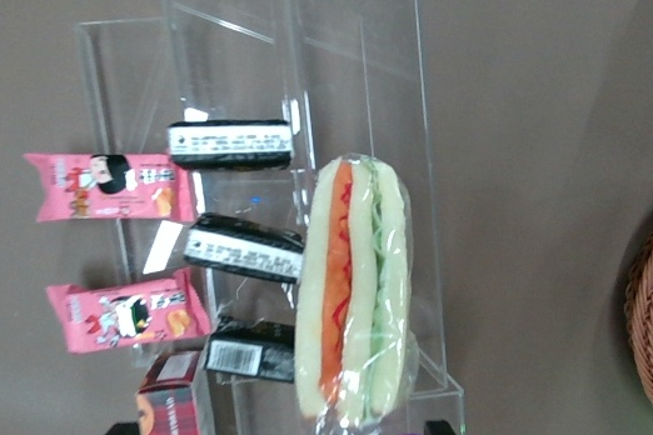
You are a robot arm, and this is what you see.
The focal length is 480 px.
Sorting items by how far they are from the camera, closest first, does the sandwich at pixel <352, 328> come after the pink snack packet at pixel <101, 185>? No
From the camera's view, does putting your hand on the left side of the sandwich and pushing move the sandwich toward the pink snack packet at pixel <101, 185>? No
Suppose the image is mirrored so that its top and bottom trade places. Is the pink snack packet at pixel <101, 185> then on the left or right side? Left
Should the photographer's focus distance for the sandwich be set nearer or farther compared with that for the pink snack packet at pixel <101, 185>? Nearer
